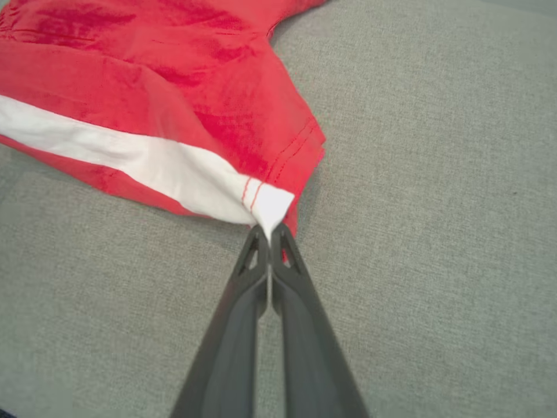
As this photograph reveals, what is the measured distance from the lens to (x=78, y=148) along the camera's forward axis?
195 mm

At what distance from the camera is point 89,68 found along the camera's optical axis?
19.7 cm

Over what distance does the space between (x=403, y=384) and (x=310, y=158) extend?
0.154 metres

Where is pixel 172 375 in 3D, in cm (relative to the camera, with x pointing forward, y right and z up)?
(18.6, -7.1, -11.2)

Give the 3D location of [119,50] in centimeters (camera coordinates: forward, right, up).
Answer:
(23.1, -13.5, 13.5)

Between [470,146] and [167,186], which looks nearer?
[167,186]

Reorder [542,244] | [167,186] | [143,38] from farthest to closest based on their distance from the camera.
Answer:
1. [143,38]
2. [542,244]
3. [167,186]

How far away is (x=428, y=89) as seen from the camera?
246 mm

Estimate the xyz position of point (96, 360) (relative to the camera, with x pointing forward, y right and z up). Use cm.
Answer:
(18.9, -12.7, -10.6)

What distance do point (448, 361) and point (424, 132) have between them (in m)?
0.164

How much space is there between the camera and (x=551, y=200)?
218 mm

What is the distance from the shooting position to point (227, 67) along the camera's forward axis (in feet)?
0.728

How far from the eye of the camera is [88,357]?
189 millimetres

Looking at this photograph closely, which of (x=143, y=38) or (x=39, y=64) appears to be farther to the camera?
(x=143, y=38)

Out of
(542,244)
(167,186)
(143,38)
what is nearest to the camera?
(167,186)

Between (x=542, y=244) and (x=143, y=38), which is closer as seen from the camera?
(x=542, y=244)

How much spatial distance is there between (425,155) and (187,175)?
17.7cm

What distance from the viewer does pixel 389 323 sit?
0.192 meters

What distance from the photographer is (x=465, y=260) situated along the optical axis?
203mm

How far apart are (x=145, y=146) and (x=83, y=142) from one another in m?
0.046

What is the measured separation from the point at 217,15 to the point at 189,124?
0.432ft

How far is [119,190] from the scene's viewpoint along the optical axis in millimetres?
207

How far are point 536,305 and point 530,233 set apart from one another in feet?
0.161
